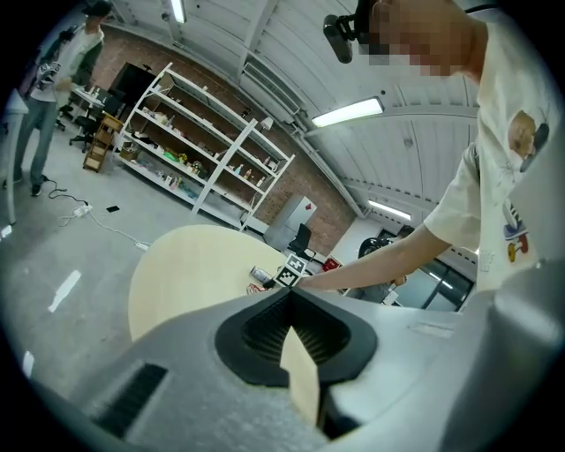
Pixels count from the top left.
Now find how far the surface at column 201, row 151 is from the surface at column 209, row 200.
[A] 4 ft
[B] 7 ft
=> A
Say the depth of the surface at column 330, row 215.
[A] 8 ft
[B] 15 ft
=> B
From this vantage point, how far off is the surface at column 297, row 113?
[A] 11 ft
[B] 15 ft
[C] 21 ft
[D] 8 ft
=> D
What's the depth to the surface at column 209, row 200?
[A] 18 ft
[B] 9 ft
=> B
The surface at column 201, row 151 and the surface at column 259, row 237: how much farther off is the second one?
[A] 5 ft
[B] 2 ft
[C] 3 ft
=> A
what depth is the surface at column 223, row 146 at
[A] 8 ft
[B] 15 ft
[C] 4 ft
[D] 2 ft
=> A
